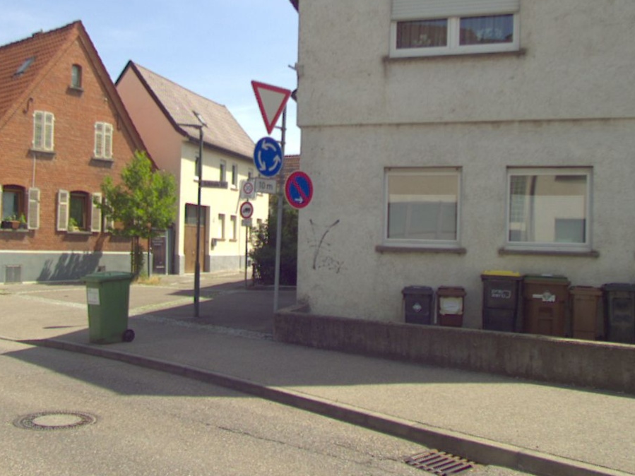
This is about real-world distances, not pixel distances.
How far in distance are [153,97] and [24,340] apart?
2142 cm

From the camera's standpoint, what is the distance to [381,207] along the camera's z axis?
459 inches

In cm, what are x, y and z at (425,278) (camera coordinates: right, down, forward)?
(169, 62, 1150)

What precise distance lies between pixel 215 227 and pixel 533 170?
24515 mm

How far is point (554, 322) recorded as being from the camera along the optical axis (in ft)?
34.8

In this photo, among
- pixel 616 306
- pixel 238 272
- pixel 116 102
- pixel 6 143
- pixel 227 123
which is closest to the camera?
pixel 616 306

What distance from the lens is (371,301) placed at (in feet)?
38.3

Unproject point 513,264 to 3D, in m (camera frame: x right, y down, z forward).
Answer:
(2.96, 0.39, 11.30)

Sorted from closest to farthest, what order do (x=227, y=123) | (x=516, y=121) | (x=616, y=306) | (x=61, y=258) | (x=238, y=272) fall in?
(x=616, y=306) < (x=516, y=121) < (x=61, y=258) < (x=238, y=272) < (x=227, y=123)

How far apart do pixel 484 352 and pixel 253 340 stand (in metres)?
4.14

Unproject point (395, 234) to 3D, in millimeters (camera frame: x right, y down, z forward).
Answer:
(1247, -61, 11821)

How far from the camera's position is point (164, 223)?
84.9 ft

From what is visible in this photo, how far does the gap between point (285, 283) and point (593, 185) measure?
14.2 m

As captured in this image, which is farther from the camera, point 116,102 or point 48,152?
point 116,102

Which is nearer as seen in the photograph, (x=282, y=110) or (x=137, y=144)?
(x=282, y=110)

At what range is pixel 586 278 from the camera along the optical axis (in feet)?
36.5

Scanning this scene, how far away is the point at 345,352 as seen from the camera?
9517 mm

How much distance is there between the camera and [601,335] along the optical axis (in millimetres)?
10684

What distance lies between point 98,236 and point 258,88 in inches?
726

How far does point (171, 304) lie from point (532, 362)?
1297cm

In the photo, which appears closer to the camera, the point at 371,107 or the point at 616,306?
the point at 616,306

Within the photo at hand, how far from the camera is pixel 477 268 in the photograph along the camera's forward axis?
11.4 m

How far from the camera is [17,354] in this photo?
1068cm
